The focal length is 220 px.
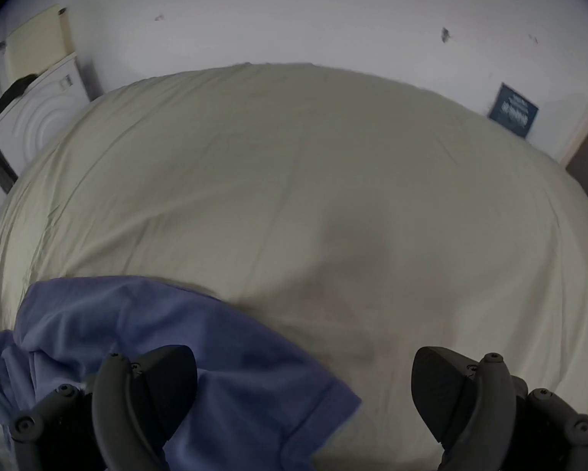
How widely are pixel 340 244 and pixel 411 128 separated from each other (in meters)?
0.239

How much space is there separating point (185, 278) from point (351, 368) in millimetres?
120

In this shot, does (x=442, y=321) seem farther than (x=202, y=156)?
No

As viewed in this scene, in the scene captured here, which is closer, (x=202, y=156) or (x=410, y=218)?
(x=410, y=218)

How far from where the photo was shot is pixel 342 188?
0.180 m

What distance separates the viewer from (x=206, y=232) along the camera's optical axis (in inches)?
6.18

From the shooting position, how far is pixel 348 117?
26.6 centimetres

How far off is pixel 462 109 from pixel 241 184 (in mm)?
588

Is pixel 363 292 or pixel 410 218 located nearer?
pixel 363 292

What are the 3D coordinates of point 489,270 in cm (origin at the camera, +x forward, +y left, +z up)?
(12.9, -16.1, -2.7)

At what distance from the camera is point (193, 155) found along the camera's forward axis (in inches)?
8.58

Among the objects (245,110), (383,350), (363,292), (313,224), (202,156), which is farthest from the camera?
(245,110)

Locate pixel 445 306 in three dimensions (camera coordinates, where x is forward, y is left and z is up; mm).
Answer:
(118, -103, -47)

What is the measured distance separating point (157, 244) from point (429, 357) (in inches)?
7.30

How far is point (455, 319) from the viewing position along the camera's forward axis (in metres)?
0.112

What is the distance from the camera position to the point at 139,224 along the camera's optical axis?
0.165 meters

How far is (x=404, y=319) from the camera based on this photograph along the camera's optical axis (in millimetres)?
116

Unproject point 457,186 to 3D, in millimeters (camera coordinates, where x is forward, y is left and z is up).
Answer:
(187, -175, 56)

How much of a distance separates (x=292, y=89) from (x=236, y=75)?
0.672ft

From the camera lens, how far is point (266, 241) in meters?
0.151

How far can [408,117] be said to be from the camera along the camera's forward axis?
28.7 cm

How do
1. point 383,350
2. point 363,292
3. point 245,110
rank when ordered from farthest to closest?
point 245,110 → point 363,292 → point 383,350

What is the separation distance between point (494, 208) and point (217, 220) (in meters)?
0.279
